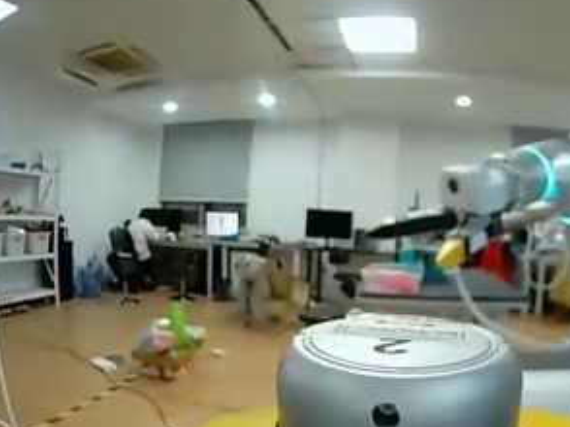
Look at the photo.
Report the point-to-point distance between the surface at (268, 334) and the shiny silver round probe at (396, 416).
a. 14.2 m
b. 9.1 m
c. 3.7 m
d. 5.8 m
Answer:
c. 3.7 m
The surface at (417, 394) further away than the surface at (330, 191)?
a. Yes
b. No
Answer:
b. No
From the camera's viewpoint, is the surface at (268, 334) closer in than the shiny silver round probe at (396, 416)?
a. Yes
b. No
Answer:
b. No
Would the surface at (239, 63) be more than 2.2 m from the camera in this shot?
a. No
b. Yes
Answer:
b. Yes
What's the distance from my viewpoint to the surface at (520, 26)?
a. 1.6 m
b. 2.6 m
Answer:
b. 2.6 m
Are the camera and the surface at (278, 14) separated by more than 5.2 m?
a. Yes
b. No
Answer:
b. No
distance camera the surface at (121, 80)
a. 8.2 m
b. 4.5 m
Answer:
b. 4.5 m
